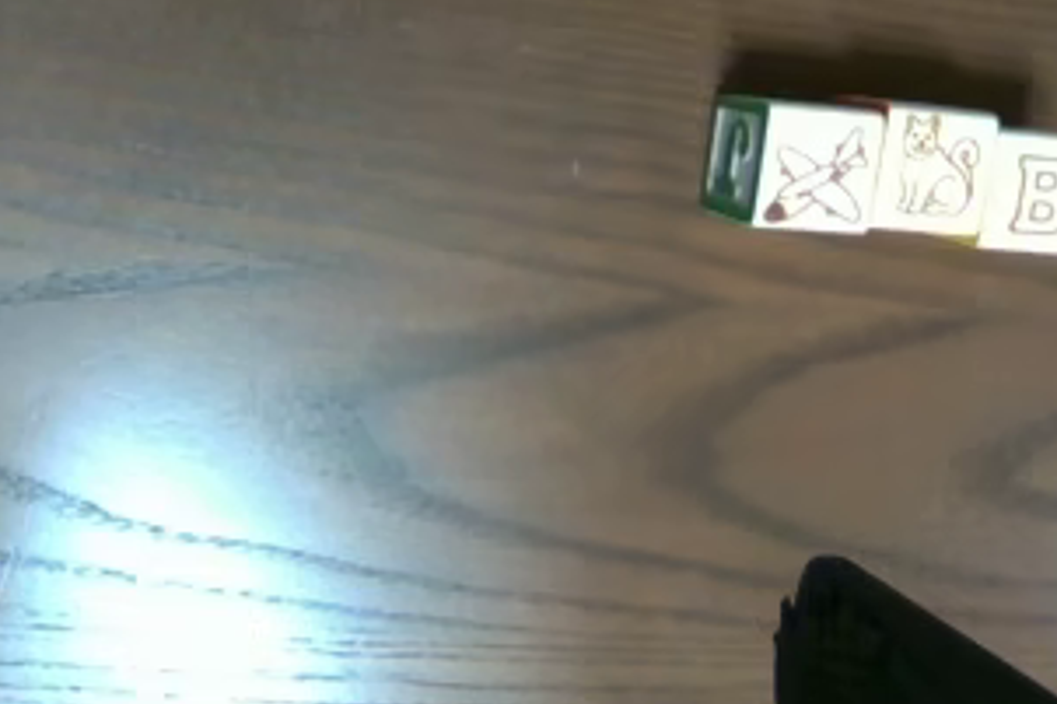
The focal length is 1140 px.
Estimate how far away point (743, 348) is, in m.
0.30
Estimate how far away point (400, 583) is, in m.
0.30
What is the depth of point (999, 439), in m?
0.32
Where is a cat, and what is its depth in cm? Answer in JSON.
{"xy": [939, 162], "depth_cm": 27.2}
